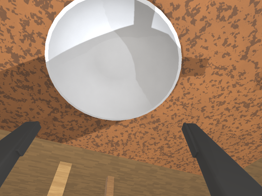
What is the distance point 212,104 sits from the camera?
0.240 metres

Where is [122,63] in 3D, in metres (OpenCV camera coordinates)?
(-0.011, -0.045, 0.189)

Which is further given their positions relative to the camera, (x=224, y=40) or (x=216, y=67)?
(x=216, y=67)

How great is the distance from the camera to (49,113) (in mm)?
238

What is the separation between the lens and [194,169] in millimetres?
361

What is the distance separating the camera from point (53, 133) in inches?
10.44

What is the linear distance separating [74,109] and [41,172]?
2171 millimetres

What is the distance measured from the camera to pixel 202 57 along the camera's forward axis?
0.632 ft

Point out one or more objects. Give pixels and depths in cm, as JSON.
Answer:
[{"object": "bowl", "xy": [113, 55], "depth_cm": 18.2}]

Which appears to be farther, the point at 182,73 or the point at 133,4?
the point at 182,73

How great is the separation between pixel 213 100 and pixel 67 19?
0.233 metres

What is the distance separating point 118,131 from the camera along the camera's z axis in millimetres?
270

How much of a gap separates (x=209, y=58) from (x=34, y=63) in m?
0.235

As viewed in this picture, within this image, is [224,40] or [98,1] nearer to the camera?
[98,1]

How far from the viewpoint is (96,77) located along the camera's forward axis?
7.79 inches

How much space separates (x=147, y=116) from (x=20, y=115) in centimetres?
21.6

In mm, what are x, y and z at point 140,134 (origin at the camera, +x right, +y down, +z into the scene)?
(18, 70, 277)

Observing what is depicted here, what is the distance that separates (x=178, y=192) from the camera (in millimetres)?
2353
